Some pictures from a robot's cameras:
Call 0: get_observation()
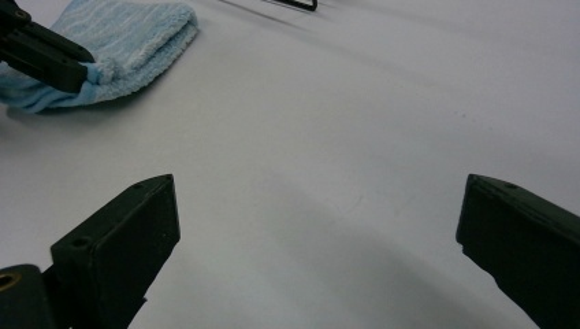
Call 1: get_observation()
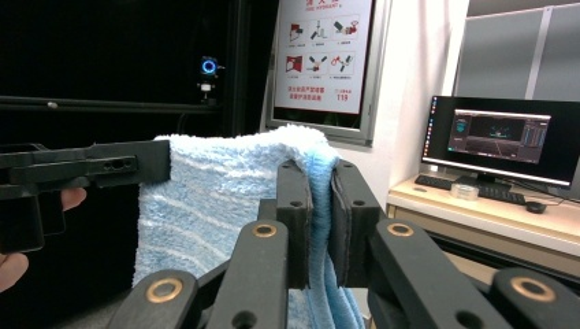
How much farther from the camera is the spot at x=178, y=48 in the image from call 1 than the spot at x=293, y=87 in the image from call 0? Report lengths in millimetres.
1075 millimetres
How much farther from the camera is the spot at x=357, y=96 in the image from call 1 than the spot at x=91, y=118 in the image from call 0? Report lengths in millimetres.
1091 millimetres
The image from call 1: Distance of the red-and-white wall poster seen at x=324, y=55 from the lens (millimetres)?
1388 millimetres
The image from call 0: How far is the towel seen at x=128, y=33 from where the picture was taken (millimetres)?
263 millimetres
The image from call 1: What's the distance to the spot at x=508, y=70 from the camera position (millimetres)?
1504 millimetres
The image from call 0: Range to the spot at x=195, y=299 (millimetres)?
137 millimetres
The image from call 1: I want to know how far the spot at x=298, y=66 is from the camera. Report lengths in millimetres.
1485 millimetres
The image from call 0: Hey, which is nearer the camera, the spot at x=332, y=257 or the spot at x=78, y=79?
the spot at x=332, y=257
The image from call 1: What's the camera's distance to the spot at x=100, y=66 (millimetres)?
1076 millimetres
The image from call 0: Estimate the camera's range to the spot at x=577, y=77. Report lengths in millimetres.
173 millimetres
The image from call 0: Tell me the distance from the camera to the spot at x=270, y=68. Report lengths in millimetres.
227 millimetres
